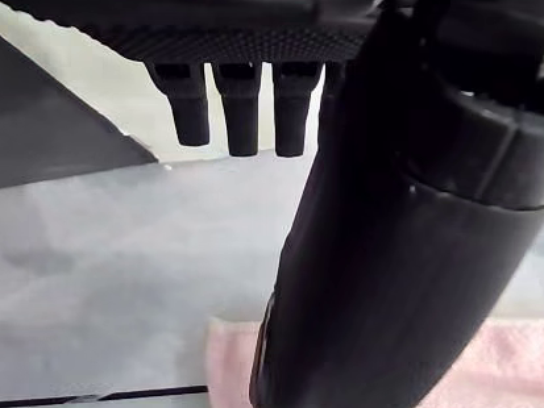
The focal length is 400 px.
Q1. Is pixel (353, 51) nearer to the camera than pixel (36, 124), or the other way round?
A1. pixel (353, 51)

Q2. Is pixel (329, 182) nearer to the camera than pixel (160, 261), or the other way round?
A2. pixel (329, 182)

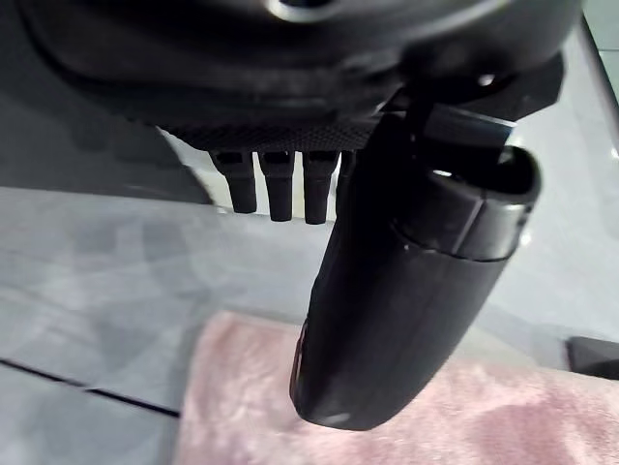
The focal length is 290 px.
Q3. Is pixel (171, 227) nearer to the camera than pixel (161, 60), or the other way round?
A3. pixel (161, 60)

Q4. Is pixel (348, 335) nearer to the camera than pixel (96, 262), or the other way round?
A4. pixel (348, 335)

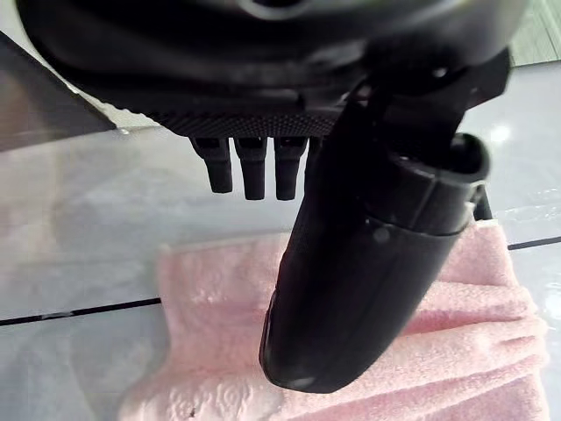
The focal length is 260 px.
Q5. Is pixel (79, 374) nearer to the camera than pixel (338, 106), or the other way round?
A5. pixel (338, 106)

